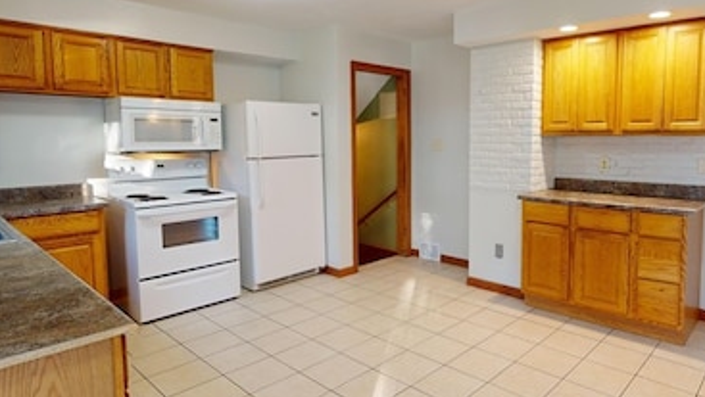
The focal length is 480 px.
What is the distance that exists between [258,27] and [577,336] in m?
3.67

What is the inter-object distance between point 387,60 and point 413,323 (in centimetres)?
266

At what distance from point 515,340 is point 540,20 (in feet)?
7.23

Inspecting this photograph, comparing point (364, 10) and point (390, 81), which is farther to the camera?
point (390, 81)

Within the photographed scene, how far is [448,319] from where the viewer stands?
347 centimetres

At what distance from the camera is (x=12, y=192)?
3861 millimetres

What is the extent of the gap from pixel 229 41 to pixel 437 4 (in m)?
1.86

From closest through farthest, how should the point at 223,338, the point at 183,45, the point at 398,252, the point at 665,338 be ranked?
the point at 665,338 < the point at 223,338 < the point at 183,45 < the point at 398,252

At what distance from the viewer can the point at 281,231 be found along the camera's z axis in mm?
4403

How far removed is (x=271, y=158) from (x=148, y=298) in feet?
4.56

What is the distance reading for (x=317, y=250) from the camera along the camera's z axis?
4674 millimetres

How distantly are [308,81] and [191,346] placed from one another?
2.56 metres

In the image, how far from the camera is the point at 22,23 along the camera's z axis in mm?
3520

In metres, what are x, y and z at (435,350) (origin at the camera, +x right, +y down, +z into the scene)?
(0.54, 0.94, 3.00)

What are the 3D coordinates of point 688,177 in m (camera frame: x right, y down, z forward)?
(2.40, -0.15, 3.10)

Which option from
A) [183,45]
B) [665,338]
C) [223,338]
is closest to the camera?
[665,338]

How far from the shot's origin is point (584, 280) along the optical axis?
319cm

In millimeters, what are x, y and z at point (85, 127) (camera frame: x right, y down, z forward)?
(-2002, -563, 4083)

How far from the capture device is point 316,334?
11.0 feet

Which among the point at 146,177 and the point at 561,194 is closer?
the point at 561,194

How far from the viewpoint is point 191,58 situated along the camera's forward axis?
421cm

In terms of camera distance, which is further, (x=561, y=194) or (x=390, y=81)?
(x=390, y=81)

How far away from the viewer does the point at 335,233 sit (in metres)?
4.66
